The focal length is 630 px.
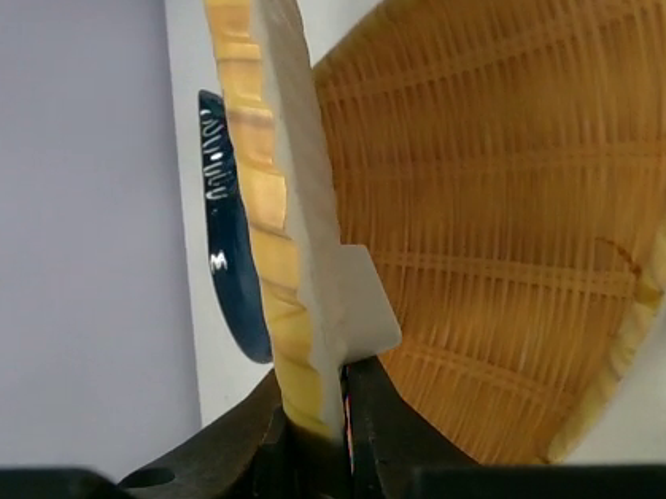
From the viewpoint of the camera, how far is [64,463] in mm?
679

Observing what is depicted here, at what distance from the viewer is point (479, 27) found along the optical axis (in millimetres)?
216

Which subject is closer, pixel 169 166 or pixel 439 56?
pixel 439 56

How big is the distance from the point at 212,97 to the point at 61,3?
314mm

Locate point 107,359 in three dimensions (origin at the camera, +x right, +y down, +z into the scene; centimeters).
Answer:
(-24.8, 12.2, 69.2)

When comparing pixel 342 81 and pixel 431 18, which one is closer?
pixel 431 18

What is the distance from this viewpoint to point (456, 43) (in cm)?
22.9

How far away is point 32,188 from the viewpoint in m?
0.650

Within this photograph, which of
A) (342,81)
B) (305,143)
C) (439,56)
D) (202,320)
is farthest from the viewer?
(202,320)

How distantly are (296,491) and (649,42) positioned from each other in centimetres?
12.6

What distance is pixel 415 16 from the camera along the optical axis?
239mm

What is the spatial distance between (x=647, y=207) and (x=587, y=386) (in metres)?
0.049

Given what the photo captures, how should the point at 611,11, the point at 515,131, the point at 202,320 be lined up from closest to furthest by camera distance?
the point at 611,11
the point at 515,131
the point at 202,320

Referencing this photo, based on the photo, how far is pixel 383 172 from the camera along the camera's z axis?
282mm

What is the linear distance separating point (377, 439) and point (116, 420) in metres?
0.681

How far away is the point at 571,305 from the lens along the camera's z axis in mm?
191

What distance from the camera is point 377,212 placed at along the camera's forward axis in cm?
28.7

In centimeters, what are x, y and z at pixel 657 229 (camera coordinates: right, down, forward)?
(7.6, -0.5, 14.5)

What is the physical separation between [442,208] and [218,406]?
421 mm

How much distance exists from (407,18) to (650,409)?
163 millimetres

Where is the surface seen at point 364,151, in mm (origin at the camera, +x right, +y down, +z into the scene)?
(15, -44, 287)

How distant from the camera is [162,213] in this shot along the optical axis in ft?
2.328

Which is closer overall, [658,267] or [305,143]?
[305,143]
